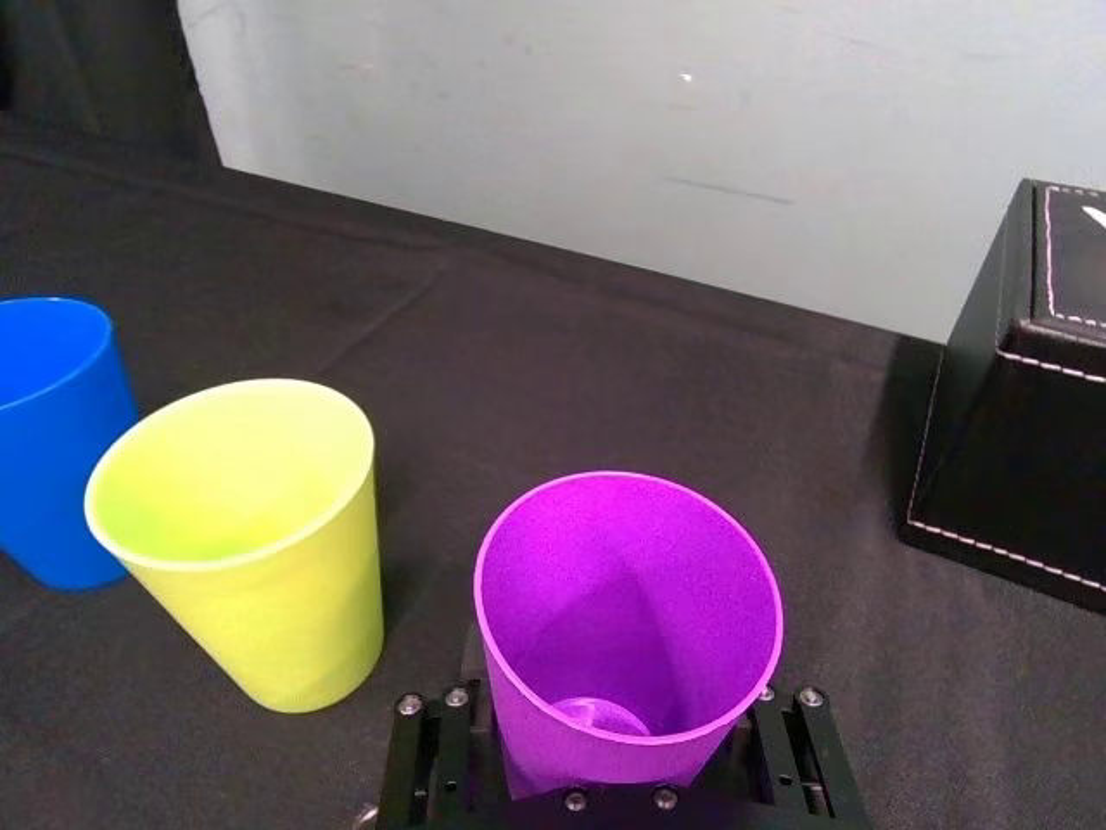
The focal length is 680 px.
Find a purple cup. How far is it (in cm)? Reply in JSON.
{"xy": [631, 612], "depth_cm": 17.1}
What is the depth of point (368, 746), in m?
0.191
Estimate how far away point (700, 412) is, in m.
0.307
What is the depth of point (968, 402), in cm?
21.4
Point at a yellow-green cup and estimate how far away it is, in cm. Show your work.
Location: (232, 500)
Edge pixels: (166, 408), (382, 633)
Size in pixels = √((382 − 166)² + (633 − 408)²) = 312 px
True size ≈ 8.7 cm
Distance from the camera = focal length × true size / size in pixels = 680 × 8.7 / 312 = 19.0 cm
